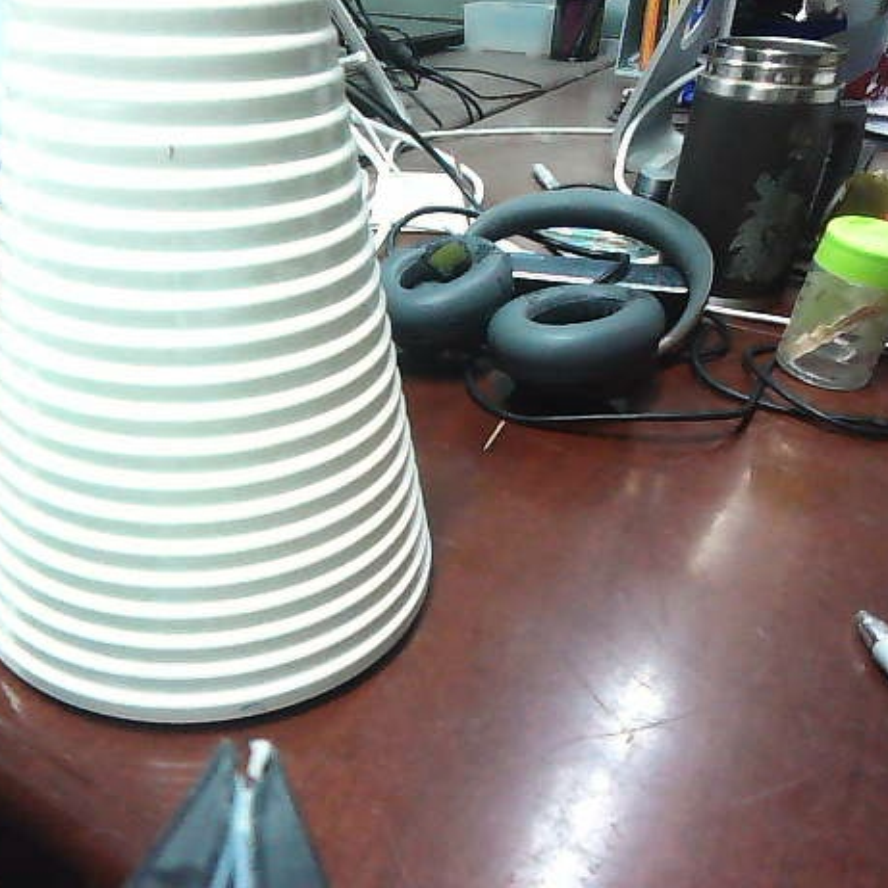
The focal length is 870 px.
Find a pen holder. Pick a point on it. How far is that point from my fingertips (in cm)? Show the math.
Where the fingertips would meet: at (240, 778), depth ≈ 9.5 cm
Pen holder: at (576, 12), depth ≈ 145.6 cm
Forward = object depth - fingertip depth = 145.6 - 9.5 = 136.1 cm
Right of the fingertips ≈ 42.4 cm
Down from the fingertips ≈ -72.7 cm
Straight-line distance = √(forward² + right² + down²) = √(136.1² + 42.4² + (-72.7)²) = 160.0 cm
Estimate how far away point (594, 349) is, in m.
0.405
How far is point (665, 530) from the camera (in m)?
0.354
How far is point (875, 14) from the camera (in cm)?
107.7
